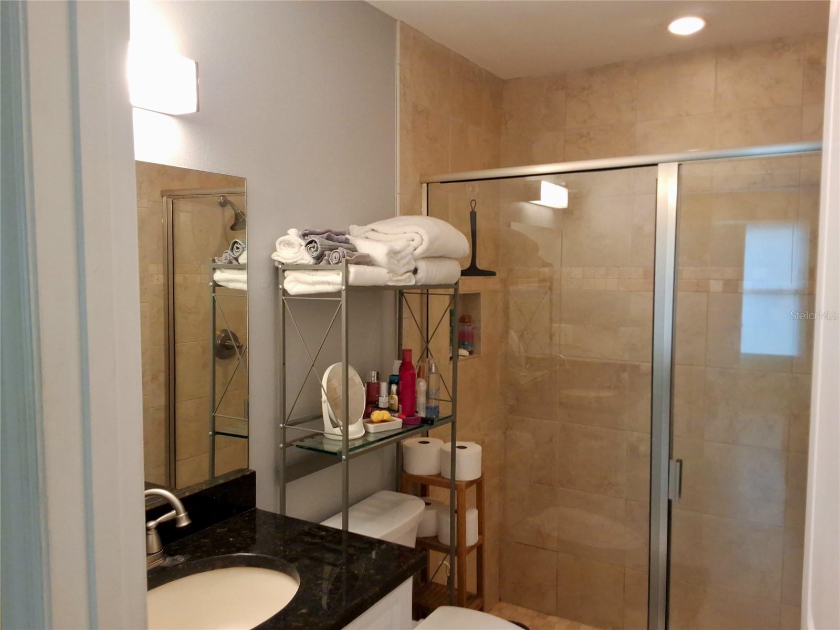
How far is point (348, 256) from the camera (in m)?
1.841
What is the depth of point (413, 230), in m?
2.126
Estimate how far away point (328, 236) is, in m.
1.947
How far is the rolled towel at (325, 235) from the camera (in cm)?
197.2
